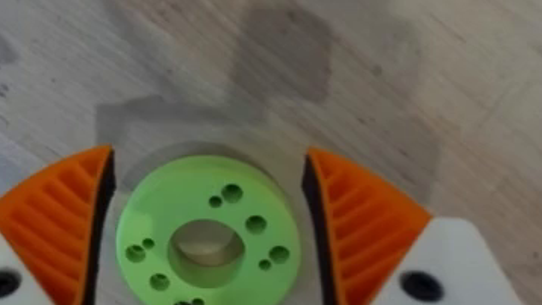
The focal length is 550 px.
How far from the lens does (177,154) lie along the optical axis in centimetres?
26.9

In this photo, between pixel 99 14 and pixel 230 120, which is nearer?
pixel 99 14

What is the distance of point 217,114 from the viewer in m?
0.262

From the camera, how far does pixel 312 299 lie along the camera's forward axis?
30.3 cm

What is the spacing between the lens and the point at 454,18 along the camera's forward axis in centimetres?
25.0

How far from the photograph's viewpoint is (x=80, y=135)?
0.864 feet

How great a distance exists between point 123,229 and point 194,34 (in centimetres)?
9.9

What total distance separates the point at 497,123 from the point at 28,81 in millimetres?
220

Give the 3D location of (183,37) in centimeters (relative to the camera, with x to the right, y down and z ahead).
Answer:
(-4.0, -5.3, 24.7)

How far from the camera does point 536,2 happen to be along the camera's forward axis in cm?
24.9

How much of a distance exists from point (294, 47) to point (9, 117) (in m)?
0.142

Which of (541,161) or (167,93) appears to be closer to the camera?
(167,93)

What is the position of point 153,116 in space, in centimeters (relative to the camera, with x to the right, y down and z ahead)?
(-5.7, -1.7, 26.1)

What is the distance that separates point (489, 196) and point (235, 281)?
0.421 feet

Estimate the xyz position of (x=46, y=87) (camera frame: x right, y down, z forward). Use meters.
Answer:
(-0.108, -0.031, 0.254)

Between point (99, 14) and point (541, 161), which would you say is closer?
point (99, 14)

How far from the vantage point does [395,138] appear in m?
0.270

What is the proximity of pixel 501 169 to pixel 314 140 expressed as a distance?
0.291ft

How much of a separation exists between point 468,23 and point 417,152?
62 mm

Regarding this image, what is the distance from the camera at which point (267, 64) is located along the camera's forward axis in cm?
25.4

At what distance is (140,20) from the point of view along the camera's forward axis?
24.4 centimetres
